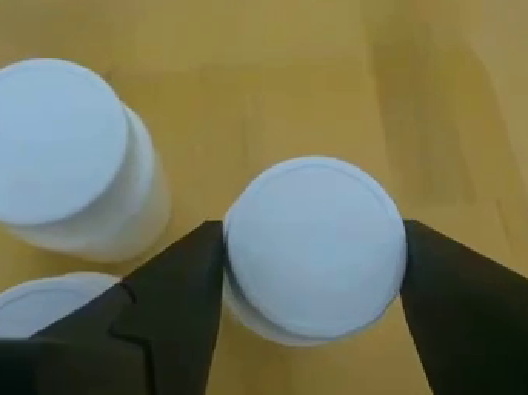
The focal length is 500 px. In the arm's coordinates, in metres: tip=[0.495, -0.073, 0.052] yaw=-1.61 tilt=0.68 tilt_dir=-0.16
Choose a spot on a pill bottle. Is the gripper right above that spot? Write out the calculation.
Pill bottle: at (314, 248)
Where the gripper would land: (312, 238)
Gap right in the image: about -0.002 m
Gap up in the image: about -0.004 m
Image right, in the arm's axes = (cos(yaw), sin(yaw)) = (cos(-1.61), sin(-1.61)) = (-0.039, -0.999)
Image up, in the arm's axes = (-sin(yaw), cos(yaw)) = (0.999, -0.039)
Move = gap right * image right + gap up * image up = -0.002 * (-0.039, -0.999) + (-0.004) * (0.999, -0.039) = (-0.004, 0.002) m
Goal = tip + move = (0.495, -0.073) + (-0.004, 0.002) = (0.491, -0.071) m
Distance to move = sqrt((-0.004)^2 + 0.002^2) = 0.004 m
Lined up (within 0.02 m)? 0.004 < 0.02, so yes
